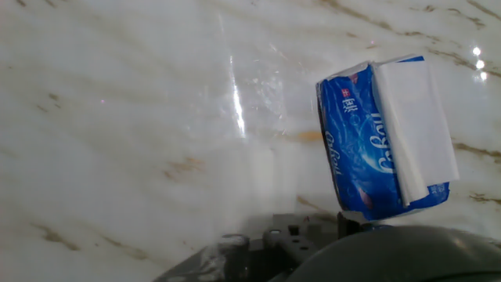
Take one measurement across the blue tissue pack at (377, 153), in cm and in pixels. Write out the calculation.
Actual span ≈ 14.2 cm
Edge pixels: (344, 71), (402, 213)
Span in the image = √((402 - 344)² + (213 - 71)²) = 153 px
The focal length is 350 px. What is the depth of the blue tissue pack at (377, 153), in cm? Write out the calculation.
Depth = focal length × actual span / span in the image = 350 × 14.2 / 153 = 32.5 cm
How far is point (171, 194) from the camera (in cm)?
36.7
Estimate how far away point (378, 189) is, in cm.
32.5
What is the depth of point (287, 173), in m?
0.37
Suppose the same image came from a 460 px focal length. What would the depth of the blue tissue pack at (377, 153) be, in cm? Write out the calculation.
Depth = focal length × actual span / span in the image = 460 × 14.2 / 153 = 42.7 cm
